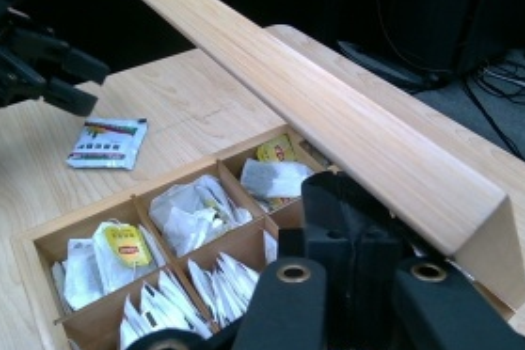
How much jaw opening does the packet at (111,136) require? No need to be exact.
7 cm
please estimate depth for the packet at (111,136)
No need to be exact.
44 cm
